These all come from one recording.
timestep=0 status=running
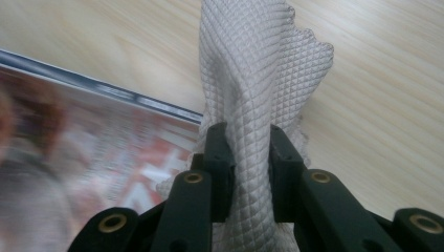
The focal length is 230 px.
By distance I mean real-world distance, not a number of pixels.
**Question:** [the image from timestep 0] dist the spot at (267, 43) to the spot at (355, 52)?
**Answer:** About 11.3 cm, straight-line.

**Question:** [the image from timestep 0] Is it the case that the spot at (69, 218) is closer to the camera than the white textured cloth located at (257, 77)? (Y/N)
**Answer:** N.

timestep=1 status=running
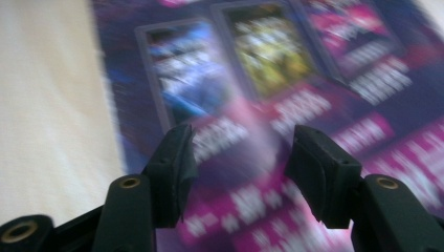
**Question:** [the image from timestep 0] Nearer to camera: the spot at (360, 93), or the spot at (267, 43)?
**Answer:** Pretty sure it's the spot at (267, 43).

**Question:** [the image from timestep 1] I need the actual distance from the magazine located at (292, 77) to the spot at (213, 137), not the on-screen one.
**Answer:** Roughly 5.5 cm in a straight line.

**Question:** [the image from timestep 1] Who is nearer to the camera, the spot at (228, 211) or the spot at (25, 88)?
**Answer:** The spot at (228, 211), it seems.

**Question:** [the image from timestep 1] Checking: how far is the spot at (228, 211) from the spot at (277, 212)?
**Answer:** approx 2.3 cm

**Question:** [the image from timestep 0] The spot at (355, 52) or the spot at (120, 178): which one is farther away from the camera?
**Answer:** the spot at (355, 52)

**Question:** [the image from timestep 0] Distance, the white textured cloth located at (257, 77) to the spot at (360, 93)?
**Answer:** Just about 10.9 cm.

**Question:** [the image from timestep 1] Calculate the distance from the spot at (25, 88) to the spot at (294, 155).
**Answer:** roughly 15.6 cm

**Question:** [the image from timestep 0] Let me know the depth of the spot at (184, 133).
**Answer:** It's about 13.9 cm away.

